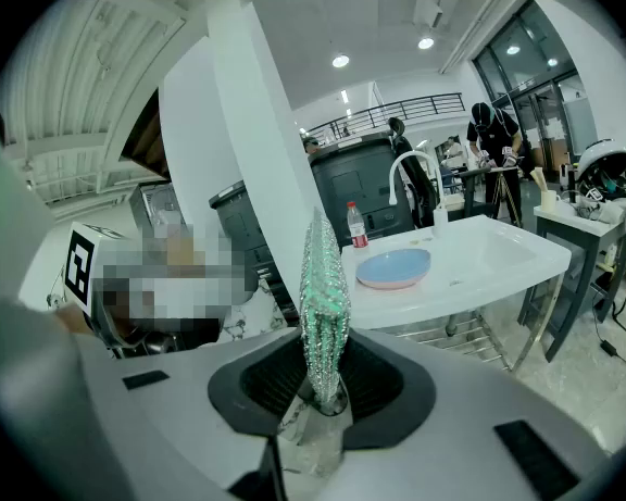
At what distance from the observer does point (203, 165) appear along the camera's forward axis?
111.8cm

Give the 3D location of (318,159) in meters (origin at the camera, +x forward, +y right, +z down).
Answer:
(0.852, 0.030, -0.517)

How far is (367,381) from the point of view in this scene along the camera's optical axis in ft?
0.238

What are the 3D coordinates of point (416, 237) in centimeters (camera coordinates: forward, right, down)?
(62.8, 44.6, -5.4)

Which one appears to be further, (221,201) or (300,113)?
(300,113)

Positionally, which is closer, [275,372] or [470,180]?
[275,372]

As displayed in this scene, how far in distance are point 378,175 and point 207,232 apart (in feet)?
4.231

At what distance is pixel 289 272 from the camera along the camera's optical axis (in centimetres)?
69.0

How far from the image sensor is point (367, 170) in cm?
84.3

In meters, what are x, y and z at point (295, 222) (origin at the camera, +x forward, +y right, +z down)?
(0.597, -0.067, -0.104)

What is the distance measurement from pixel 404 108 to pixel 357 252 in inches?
266.10

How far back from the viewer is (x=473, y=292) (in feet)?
0.892

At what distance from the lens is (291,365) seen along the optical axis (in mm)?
86

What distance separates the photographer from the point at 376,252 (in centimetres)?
65.3

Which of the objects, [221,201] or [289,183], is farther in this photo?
[221,201]

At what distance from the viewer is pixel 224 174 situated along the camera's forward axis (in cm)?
118.0

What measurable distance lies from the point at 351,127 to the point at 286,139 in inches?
242.75

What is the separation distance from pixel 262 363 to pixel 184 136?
1.692m

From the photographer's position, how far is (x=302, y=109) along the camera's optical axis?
510.4cm

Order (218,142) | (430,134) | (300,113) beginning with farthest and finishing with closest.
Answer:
(300,113)
(430,134)
(218,142)

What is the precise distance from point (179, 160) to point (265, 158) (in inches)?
41.83

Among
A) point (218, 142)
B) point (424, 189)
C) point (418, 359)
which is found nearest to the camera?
point (418, 359)

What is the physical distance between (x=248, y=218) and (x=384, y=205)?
850 mm
